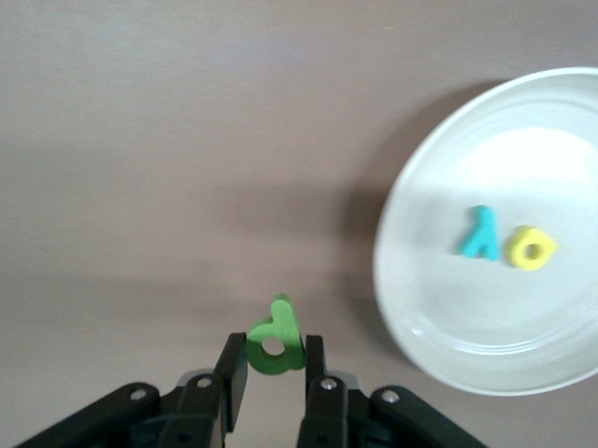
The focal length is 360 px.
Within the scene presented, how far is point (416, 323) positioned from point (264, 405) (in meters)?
0.121

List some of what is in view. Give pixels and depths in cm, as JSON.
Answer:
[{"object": "beige plate", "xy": [420, 307], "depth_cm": 23.0}]

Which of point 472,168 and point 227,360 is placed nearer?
point 227,360

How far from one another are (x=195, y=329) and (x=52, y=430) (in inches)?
5.49

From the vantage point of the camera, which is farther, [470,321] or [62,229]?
[470,321]

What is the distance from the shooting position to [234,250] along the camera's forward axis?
223 mm

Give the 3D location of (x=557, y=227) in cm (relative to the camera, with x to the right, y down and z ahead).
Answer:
(16.2, 0.1, 22.6)

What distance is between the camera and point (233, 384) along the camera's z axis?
5.09 inches

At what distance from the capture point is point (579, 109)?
0.660ft

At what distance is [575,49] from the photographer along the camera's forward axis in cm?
20.3

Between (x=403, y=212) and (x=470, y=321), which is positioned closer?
(x=403, y=212)

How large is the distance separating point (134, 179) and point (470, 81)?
20.1cm

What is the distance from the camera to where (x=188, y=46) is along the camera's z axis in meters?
0.192

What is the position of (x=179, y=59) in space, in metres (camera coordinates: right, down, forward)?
(-0.065, -0.089, 0.193)

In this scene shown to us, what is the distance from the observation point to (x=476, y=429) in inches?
10.63

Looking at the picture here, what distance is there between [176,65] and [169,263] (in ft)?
0.375

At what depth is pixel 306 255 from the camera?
22.6 cm

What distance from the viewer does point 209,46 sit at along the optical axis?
0.192 m
